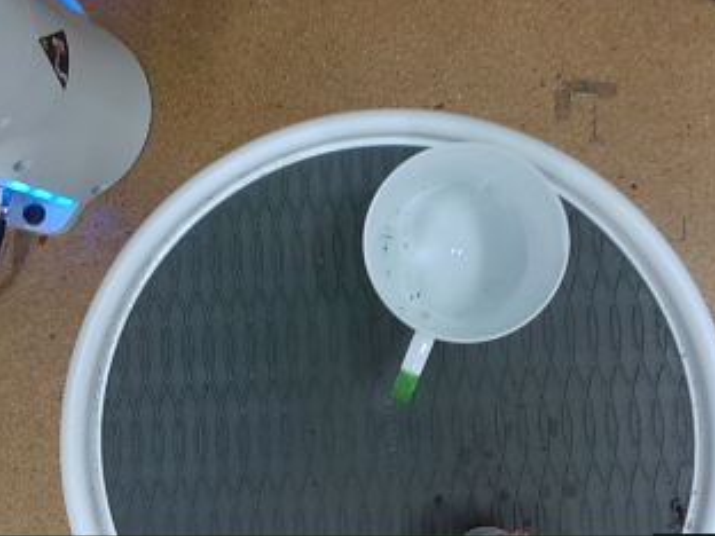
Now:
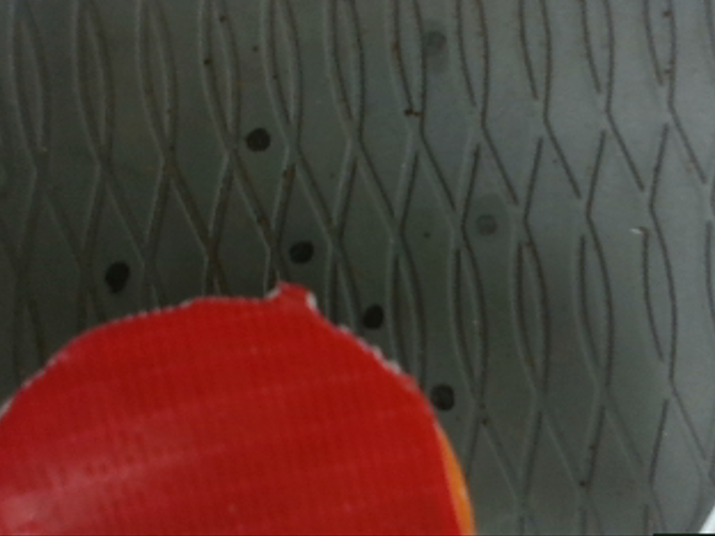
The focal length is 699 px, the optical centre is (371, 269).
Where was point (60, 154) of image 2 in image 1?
[420, 456]
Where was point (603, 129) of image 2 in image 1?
[611, 462]
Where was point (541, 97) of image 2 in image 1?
[589, 448]
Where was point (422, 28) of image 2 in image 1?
[547, 420]
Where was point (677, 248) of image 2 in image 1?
[637, 507]
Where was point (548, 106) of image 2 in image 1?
[591, 452]
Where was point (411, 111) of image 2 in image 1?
[542, 449]
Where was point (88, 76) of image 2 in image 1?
[431, 430]
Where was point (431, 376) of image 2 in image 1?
out of view
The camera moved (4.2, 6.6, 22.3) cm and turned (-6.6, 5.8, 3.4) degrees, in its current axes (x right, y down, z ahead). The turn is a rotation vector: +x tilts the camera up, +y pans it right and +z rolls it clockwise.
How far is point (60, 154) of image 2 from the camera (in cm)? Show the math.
Same point in image 1: (420, 456)
Lens distortion: small
Without the rotation = (420, 456) rotated by (6.6, -5.8, -3.4) degrees = (357, 370)
Shift in x = 357 - 60 = 297 px
Pixels from centre = 357 - 371 = -14 px
Depth = (focal length · move right - pixels from centre · move ahead) / shift = (699 · 4.2 - (-14) · 22.3) / 297 = (2935.8 - (-312.2)) / 297 = 3248 / 297 = 10.9 cm
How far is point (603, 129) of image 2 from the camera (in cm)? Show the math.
Same point in image 1: (611, 462)
Lens distortion: small
Without the rotation = (611, 462) rotated by (6.6, -5.8, -3.4) degrees = (538, 362)
Shift in y = 362 - 129 = 233 px
Pixels from centre = 362 - 269 = 93 px
Depth = (focal length · move down - pixels from centre · move ahead) / shift = (699 · 6.6 - 93 · 22.3) / 233 = (4613.4 - 2073.9) / 233 = 2539.5 / 233 = 10.9 cm
